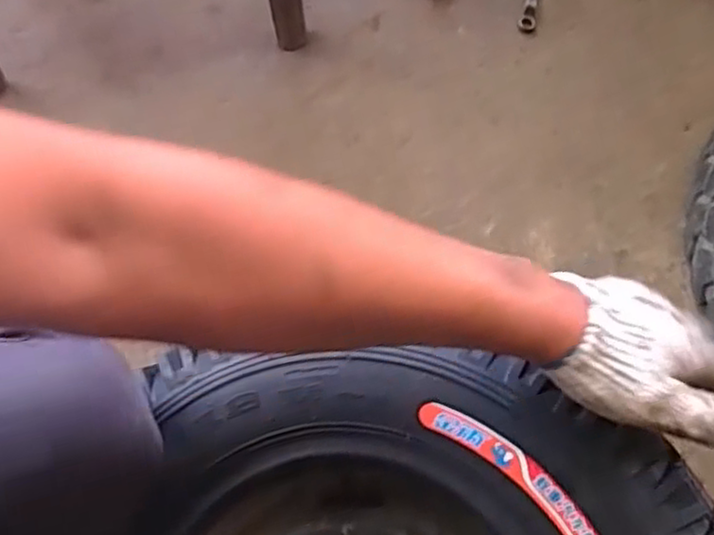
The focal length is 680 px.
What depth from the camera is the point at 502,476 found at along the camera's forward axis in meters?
0.450

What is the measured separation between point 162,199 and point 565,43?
0.700 meters

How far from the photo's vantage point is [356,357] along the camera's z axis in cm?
49.0

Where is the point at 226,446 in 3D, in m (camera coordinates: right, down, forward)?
(-0.092, 0.128, 0.504)

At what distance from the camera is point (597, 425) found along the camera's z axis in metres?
0.440

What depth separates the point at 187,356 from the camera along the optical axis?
0.532 meters

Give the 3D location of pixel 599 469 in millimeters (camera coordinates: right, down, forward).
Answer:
(157, 130, 435)

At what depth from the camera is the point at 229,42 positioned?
2.801ft

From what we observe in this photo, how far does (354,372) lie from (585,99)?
51.6 cm

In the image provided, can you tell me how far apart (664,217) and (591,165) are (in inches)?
4.06

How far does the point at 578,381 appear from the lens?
38.0 cm

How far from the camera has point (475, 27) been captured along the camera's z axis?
844mm

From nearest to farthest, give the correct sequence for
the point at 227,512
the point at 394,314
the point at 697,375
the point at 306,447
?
the point at 394,314
the point at 697,375
the point at 306,447
the point at 227,512

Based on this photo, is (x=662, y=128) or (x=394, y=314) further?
(x=662, y=128)

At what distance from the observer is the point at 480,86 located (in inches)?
32.23

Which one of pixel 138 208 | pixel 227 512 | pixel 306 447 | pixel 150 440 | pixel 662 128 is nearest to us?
pixel 138 208

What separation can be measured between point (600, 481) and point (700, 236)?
13.97 inches

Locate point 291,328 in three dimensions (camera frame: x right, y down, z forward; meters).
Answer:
(-0.030, 0.029, 0.330)

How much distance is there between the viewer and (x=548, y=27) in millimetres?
846

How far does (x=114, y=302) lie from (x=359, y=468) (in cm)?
33.8

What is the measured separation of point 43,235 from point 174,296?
0.058 metres

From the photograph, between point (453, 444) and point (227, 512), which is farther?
point (227, 512)
